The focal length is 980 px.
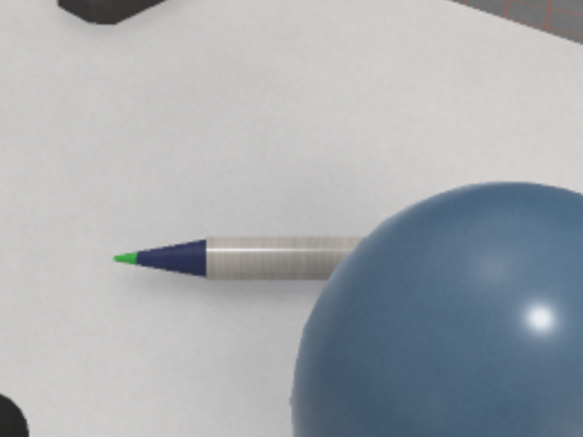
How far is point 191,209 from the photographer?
0.744 feet

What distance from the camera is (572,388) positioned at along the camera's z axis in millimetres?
117

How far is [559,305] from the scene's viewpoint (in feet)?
0.397

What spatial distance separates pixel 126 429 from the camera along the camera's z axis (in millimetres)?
182

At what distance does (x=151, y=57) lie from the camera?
273mm

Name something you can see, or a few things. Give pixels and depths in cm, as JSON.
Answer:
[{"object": "ball", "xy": [512, 415], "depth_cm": 11.8}, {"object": "pen", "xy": [250, 256], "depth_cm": 20.5}]

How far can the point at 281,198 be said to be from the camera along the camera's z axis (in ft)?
0.762
